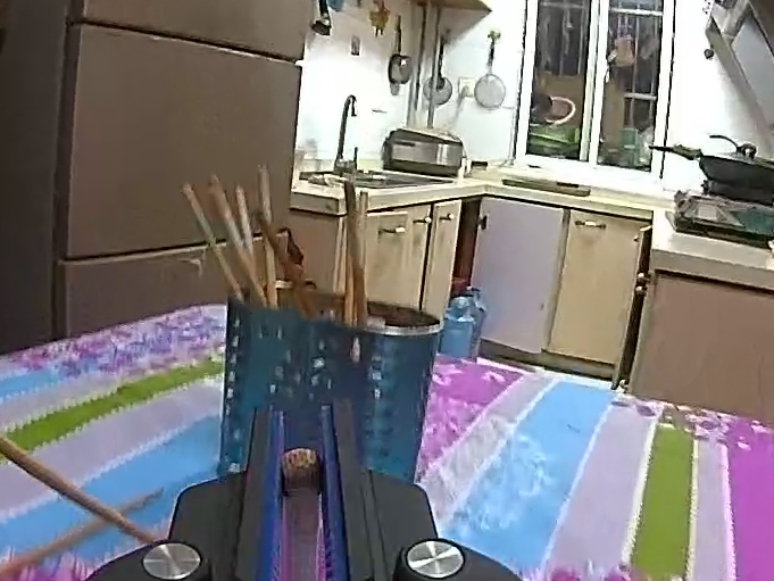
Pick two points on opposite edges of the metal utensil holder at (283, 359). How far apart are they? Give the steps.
Real span ≈ 14.1 cm
Edges: (224, 385), (429, 392)
Span in pixels = √((429 − 224)² + (392 − 385)²) = 205 px
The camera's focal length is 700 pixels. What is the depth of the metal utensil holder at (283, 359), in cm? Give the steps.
Distance = focal length × real span ÷ span in pixels = 700 × 14.1 ÷ 205 = 48.1 cm
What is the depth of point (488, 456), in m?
0.549
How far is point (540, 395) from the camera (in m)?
0.710
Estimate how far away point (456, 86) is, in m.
3.483
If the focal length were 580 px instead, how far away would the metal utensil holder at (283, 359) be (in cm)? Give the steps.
Distance = focal length × real span ÷ span in pixels = 580 × 14.1 ÷ 205 = 39.9 cm
